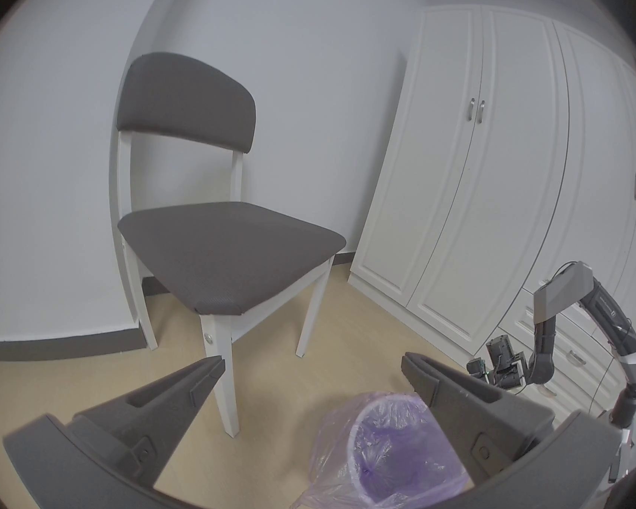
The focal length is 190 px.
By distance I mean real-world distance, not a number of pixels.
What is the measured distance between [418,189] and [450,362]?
812 mm

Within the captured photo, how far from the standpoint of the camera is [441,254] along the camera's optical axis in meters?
0.77

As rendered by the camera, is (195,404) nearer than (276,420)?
Yes

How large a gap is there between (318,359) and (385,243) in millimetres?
650

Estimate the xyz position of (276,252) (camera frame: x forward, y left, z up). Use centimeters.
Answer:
(28.0, 6.0, 0.3)

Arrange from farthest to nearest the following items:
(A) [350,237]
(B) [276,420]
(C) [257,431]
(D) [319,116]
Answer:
(A) [350,237] > (D) [319,116] > (B) [276,420] > (C) [257,431]

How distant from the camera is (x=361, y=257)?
1094mm

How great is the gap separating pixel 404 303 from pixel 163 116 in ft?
3.68

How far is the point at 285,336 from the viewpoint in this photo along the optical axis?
0.68 metres

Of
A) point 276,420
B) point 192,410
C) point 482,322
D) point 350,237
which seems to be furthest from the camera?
point 350,237

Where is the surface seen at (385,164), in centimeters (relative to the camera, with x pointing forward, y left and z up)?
(91.9, -34.8, 46.0)

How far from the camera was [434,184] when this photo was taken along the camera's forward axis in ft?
2.48

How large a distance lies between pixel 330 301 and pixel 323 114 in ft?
3.03

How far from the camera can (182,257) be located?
202 mm

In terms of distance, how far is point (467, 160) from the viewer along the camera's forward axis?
2.079ft

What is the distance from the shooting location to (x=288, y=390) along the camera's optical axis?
48.3 centimetres

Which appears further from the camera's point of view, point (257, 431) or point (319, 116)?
point (319, 116)

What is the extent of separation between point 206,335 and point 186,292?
64 millimetres

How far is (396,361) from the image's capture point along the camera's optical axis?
2.217 ft

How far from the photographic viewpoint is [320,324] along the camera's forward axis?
78.9 centimetres

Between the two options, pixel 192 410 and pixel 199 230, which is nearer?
pixel 192 410

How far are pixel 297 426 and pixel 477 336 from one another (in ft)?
2.59

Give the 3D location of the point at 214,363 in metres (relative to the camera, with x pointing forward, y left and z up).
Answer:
(0.077, 0.049, -0.052)
